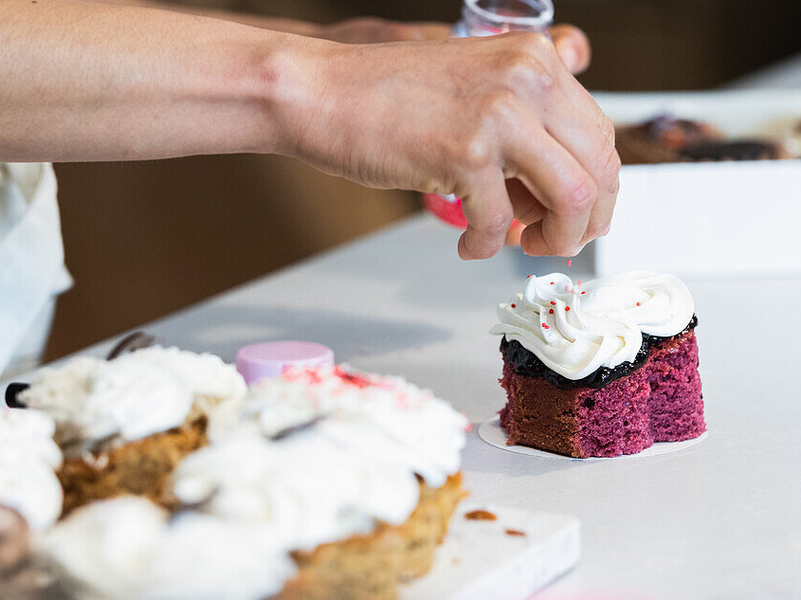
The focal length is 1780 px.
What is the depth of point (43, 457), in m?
0.483
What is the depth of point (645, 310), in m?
0.584
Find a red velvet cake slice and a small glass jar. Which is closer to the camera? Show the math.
Red velvet cake slice: at (599, 364), depth ≈ 56.9 cm
Small glass jar: at (493, 20), depth ≈ 72.2 cm
Depths: 56.9 < 72.2
Closer to the camera: red velvet cake slice
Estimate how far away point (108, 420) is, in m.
0.491
